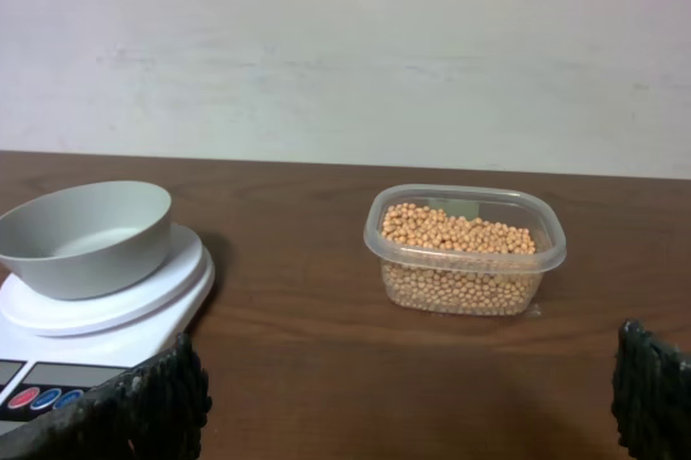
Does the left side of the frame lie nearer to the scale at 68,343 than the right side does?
yes
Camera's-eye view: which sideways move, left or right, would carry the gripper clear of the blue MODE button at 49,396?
right
